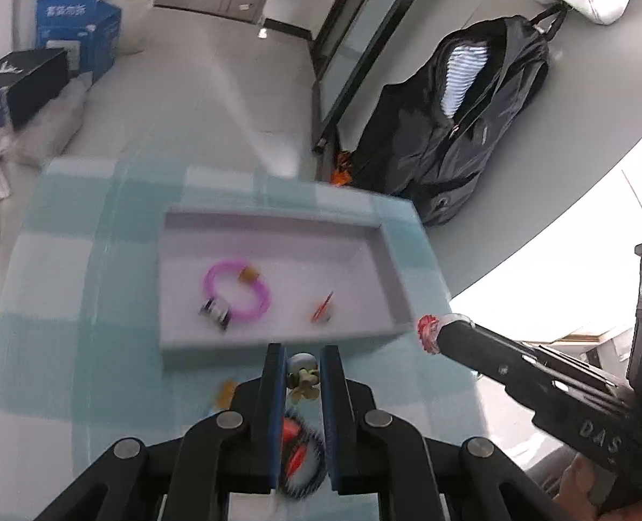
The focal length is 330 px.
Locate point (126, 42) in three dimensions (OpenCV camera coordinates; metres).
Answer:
(-0.813, -0.958, 1.018)

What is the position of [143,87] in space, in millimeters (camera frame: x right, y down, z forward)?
(-660, -671, 1011)

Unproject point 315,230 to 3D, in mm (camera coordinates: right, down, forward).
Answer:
(-4, -24, 273)

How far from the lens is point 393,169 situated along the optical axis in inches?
21.05

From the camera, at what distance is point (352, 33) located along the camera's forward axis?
112.8cm

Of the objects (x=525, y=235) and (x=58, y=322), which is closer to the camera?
(x=58, y=322)

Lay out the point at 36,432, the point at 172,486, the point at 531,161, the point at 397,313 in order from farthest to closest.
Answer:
the point at 531,161, the point at 397,313, the point at 36,432, the point at 172,486

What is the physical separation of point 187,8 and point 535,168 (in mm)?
2343

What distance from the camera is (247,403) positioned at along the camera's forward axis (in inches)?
3.30

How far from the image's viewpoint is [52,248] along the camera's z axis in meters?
0.20

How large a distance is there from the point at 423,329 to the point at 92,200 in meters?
0.28

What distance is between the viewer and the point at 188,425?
0.630 ft

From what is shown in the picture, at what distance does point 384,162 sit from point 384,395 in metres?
0.40

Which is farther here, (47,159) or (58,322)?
(47,159)

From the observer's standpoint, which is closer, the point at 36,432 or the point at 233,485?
the point at 233,485

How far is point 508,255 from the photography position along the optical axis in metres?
0.47

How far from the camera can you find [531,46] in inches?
14.22

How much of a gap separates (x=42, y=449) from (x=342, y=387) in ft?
0.68

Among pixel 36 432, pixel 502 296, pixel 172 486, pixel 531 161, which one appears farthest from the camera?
pixel 502 296

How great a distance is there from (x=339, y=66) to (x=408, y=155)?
920 mm

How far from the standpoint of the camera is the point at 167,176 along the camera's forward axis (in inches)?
11.54

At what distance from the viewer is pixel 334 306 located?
0.29 metres

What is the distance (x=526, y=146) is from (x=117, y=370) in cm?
60.2
